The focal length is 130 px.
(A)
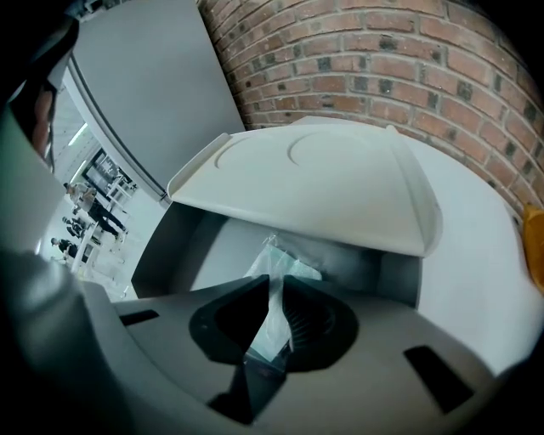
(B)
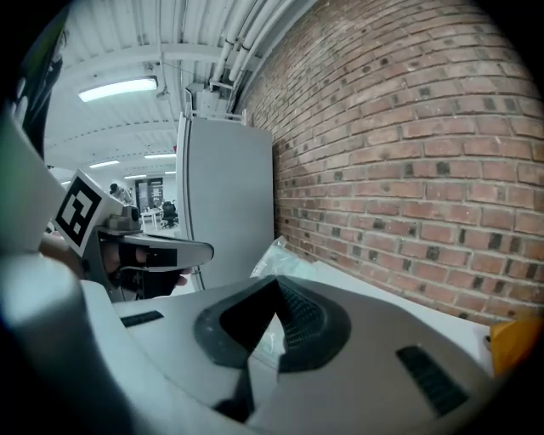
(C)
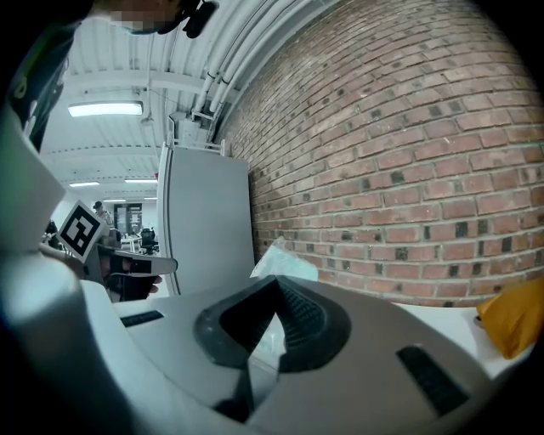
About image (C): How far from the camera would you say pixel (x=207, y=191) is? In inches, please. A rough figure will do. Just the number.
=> 26
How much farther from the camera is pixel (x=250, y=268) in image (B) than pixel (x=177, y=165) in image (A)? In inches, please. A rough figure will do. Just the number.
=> 13
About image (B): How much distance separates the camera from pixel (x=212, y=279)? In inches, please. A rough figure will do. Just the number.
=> 25
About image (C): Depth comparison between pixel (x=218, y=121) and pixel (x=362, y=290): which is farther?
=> pixel (x=218, y=121)
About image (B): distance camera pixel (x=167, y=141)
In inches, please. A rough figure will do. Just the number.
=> 106
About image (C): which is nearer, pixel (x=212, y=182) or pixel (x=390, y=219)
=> pixel (x=390, y=219)
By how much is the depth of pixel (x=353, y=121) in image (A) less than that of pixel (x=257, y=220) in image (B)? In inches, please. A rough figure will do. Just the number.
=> 18
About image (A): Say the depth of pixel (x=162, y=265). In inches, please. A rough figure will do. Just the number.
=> 5
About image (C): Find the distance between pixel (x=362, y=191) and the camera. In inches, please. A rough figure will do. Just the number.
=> 15
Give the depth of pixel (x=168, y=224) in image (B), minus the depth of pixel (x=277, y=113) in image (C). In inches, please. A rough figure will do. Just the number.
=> 114
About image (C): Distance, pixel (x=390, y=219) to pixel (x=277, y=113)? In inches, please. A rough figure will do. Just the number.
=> 33
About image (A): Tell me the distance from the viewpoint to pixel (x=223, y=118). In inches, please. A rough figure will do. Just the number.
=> 19
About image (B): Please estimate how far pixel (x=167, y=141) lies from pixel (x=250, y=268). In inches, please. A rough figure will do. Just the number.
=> 166
